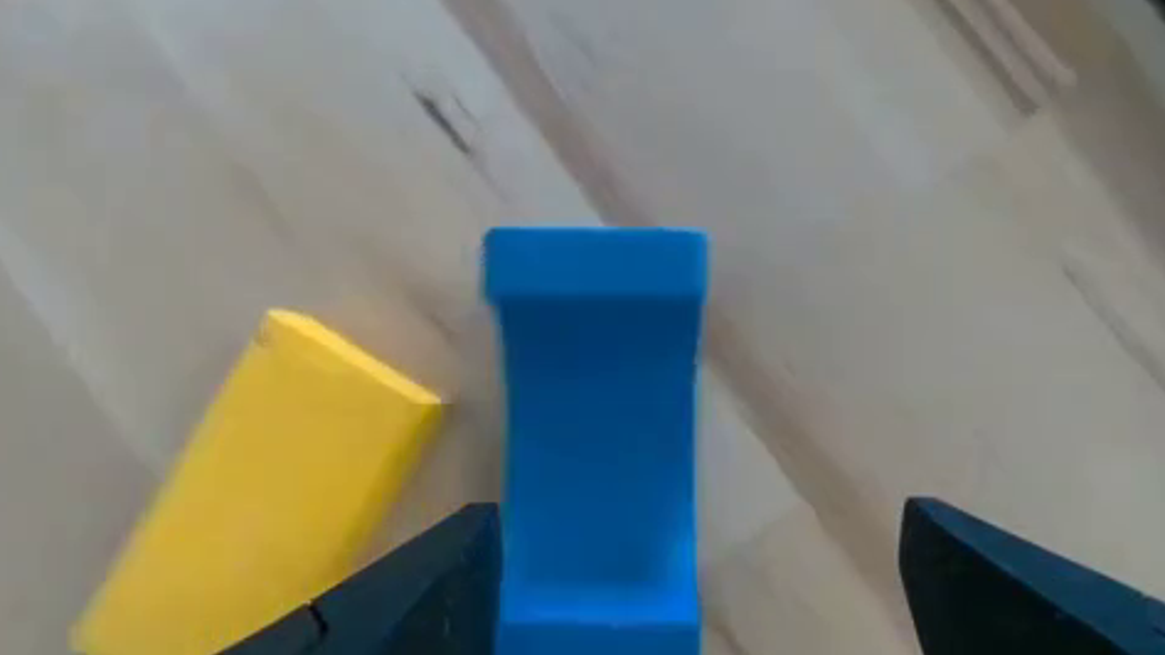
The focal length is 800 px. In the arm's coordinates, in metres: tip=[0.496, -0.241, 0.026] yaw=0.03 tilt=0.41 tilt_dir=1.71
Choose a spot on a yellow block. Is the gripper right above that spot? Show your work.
Yellow block: at (264, 493)
Where the gripper would land: (708, 523)
Gap right in the image: about -0.068 m
Gap up in the image: about 0.003 m
Image right, in the arm's axes = (cos(yaw), sin(yaw)) = (cos(0.03), sin(0.03)) = (1.000, 0.030)
Image up, in the arm's axes = (-sin(yaw), cos(yaw)) = (-0.030, 1.000)
Move = gap right * image right + gap up * image up = -0.068 * (1.000, 0.030) + 0.003 * (-0.030, 1.000) = (-0.068, 0.001) m
Goal = tip + move = (0.496, -0.241) + (-0.068, 0.001) = (0.428, -0.240) m
Length of the move = sqrt((-0.068)^2 + 0.001^2) = 0.068 m
Lined up (within 0.02 m)? 0.068 >= 0.02, so no
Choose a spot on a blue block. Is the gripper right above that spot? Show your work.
Blue block: at (597, 454)
Where the gripper would land: (708, 523)
Gap right in the image: about -0.017 m
Gap up in the image: about 0.010 m
Image right, in the arm's axes = (cos(yaw), sin(yaw)) = (cos(0.03), sin(0.03)) = (1.000, 0.030)
Image up, in the arm's axes = (-sin(yaw), cos(yaw)) = (-0.030, 1.000)
Move = gap right * image right + gap up * image up = -0.017 * (1.000, 0.030) + 0.010 * (-0.030, 1.000) = (-0.017, 0.009) m
Goal = tip + move = (0.496, -0.241) + (-0.017, 0.009) = (0.479, -0.232) m
Length of the move = sqrt((-0.017)^2 + 0.009^2) = 0.019 m
Lined up (within 0.02 m)? 0.019 < 0.02, so yes
